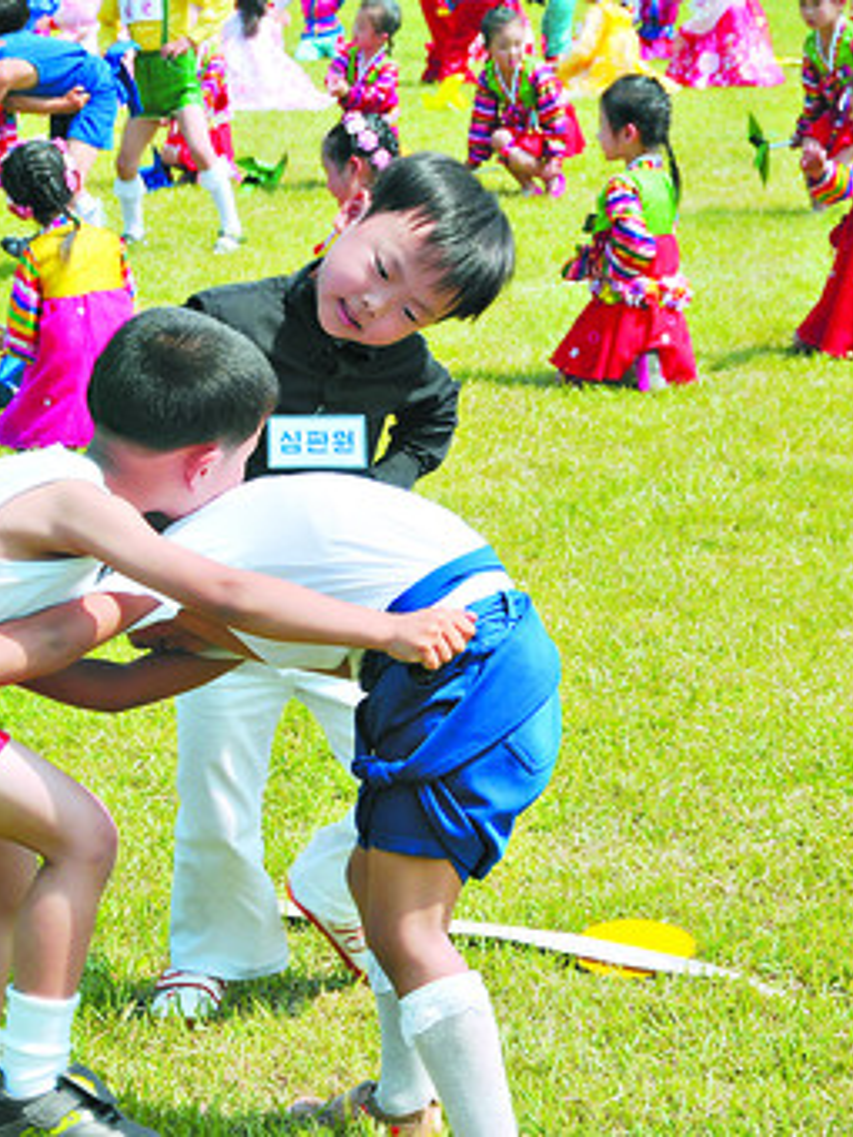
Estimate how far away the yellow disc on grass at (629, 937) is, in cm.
379.3
